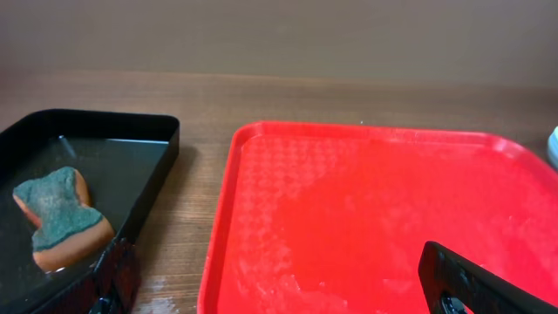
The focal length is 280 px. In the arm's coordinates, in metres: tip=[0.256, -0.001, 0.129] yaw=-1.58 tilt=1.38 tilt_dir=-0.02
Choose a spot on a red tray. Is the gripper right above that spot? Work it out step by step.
Red tray: pixel (342, 193)
Going straight down, the gripper lands: below the picture
Error right in the picture ≈ 0.078 m
Error up in the picture ≈ 0.177 m
Picture right, in the arm's axes = (cos(yaw), sin(yaw)) = (cos(-1.58), sin(-1.58)) = (-0.009, -1.000)
Picture up, in the arm's axes = (-sin(yaw), cos(yaw)) = (1.000, -0.009)
Move = error right × picture right + error up × picture up = 0.078 × (-0.009, -1.000) + 0.177 × (1.000, -0.009) = (0.176, -0.080) m
Target = tip + move = (0.256, -0.001) + (0.176, -0.080) = (0.432, -0.081) m
Length of the move = √(0.176² + (-0.080)²) = 0.193 m
Lined up (within 0.02 m)? 0.193 ≥ 0.02, so no
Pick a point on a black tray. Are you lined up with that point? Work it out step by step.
Black tray: pixel (119, 146)
Going straight down, the gripper lands: below the picture
Error right in the picture ≈ -0.197 m
Error up in the picture ≈ 0.235 m
Picture right, in the arm's axes = (cos(yaw), sin(yaw)) = (cos(-1.58), sin(-1.58)) = (-0.009, -1.000)
Picture up, in the arm's axes = (-sin(yaw), cos(yaw)) = (1.000, -0.009)
Move = error right × picture right + error up × picture up = -0.197 × (-0.009, -1.000) + 0.235 × (1.000, -0.009) = (0.237, 0.195) m
Target = tip + move = (0.256, -0.001) + (0.237, 0.195) = (0.493, 0.194) m
Length of the move = √(0.237² + 0.195²) = 0.307 m
Lined up (within 0.02 m)? 0.307 ≥ 0.02, so no
